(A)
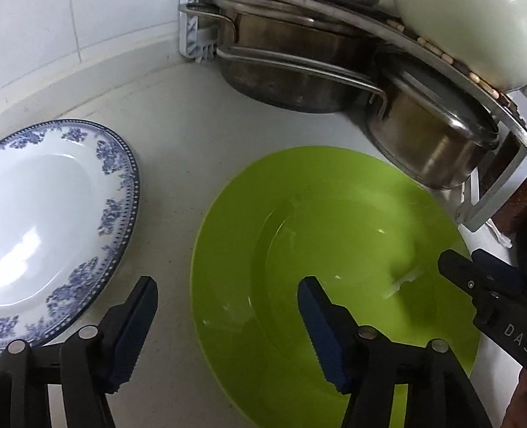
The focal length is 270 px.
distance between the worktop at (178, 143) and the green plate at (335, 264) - 157 millimetres
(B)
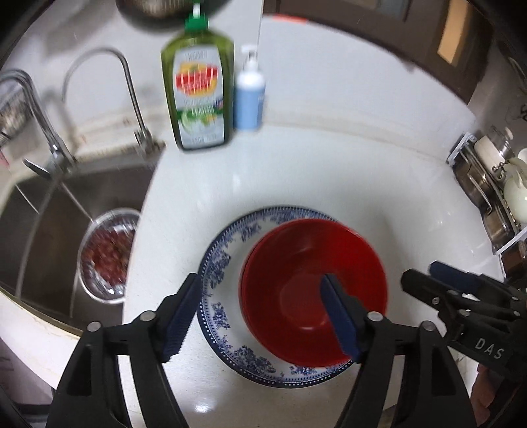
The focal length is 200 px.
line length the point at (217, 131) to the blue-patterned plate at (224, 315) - 289 millimetres
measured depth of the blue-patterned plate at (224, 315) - 192 millimetres
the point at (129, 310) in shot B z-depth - 197 millimetres
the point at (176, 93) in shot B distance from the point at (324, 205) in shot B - 290 millimetres
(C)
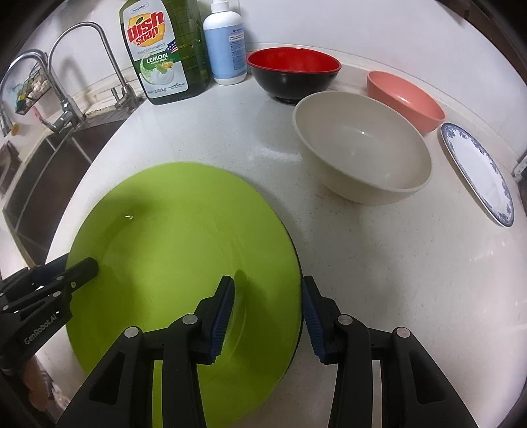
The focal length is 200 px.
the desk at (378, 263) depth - 145 millimetres
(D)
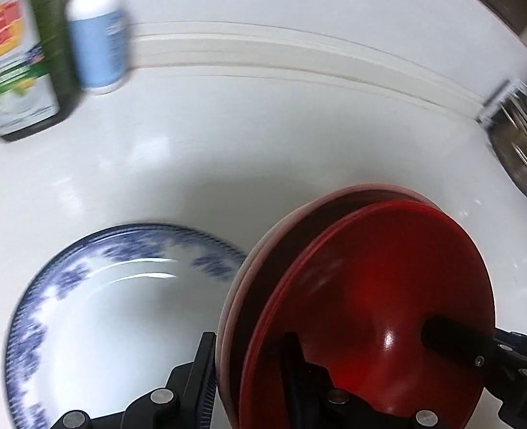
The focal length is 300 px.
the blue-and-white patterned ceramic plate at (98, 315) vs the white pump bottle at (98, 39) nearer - The blue-and-white patterned ceramic plate
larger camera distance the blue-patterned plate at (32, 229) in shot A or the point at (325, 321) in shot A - The blue-patterned plate at (32, 229) in shot A
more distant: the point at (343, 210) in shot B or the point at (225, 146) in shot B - The point at (225, 146) in shot B
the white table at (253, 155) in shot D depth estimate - 295 millimetres
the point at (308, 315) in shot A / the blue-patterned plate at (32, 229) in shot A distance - 191 millimetres
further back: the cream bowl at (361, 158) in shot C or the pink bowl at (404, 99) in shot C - The pink bowl
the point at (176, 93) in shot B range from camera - 238 millimetres
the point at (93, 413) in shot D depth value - 146 millimetres
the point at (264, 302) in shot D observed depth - 78 millimetres
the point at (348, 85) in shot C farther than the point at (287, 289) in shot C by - 157 millimetres
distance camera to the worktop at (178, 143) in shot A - 213 millimetres
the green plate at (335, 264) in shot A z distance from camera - 169 millimetres
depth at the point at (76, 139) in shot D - 260 millimetres
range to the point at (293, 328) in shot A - 139 millimetres
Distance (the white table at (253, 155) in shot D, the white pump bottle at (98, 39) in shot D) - 210 millimetres
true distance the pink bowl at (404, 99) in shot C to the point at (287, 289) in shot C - 343 millimetres
